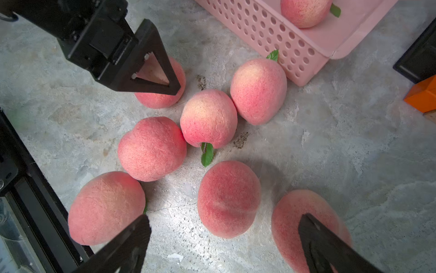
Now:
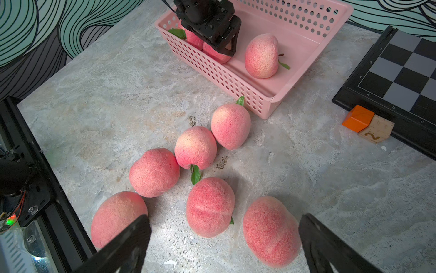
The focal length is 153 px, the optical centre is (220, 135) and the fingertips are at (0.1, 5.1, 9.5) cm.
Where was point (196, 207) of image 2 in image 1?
[214, 204]
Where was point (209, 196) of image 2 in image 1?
[232, 191]
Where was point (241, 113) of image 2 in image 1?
[279, 74]
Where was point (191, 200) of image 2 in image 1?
[207, 193]
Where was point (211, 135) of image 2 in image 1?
[232, 103]
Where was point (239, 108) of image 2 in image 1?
[275, 66]
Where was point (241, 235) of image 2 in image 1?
[263, 230]
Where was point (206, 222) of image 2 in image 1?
[229, 225]
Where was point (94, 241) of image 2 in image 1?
[74, 238]
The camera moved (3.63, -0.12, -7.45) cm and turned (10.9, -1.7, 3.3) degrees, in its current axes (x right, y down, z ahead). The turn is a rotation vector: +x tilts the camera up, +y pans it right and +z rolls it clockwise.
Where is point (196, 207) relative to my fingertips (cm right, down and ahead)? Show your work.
In image 1: (214, 204)
Lens distortion: small
Corrected for the turn = (214, 204) rotated by (-10.9, 1.7, -3.3) degrees = (223, 243)
Parallax in y = 243 − 207 = 36 px
Pixels from centre = 243 − 135 = 108 px
Depth = (focal length × move down − pixels from centre × move ahead) ÷ parallax = (153 × (-0.12) − 108 × (-7.45)) ÷ 36 = (-18.36 − (-804.6)) ÷ 36 = 786.24 ÷ 36 = 21.8 cm
Right of the camera ≈ -3.5 cm
Down from the camera ≈ 9.6 cm
Offset = (right, down, depth) − fingertips = (-3.5, 9.6, 21.8) − (0.1, 5.1, 9.5) = (-3.6, 4.5, 12.3) cm
Between the fingers? no
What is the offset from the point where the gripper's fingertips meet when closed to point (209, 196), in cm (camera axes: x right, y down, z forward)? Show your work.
In image 1: (232, 191)
Lens distortion: small
Corrected for the turn = (232, 191) rotated by (-10.9, 1.7, -3.3) degrees = (242, 226)
Parallax in x = 242 − 209 = 33 px
Pixels from centre = 242 − 220 = 22 px
Depth = (focal length × move right − pixels from centre × move ahead) ÷ parallax = (153 × 3.63 − 22 × (-7.45)) ÷ 33 = (555.39 − (-163.9)) ÷ 33 = 719.29 ÷ 33 = 21.8 cm
Right of the camera ≈ -1.7 cm
Down from the camera ≈ 8.1 cm
Offset = (right, down, depth) − fingertips = (-1.7, 8.1, 21.8) − (0.1, 5.1, 9.5) = (-1.8, 3.0, 12.3) cm
Between the fingers? no
